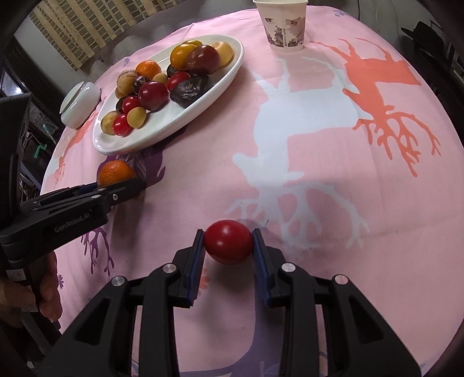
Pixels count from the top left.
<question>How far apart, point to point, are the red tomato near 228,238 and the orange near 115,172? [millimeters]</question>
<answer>Approx. 125 mm.</answer>
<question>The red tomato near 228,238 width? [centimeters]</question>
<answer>Approx. 3.1 cm.</answer>
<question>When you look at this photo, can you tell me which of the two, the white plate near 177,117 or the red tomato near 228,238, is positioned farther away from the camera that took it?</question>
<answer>The white plate.</answer>
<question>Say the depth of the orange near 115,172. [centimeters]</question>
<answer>Approx. 14.5 cm.</answer>
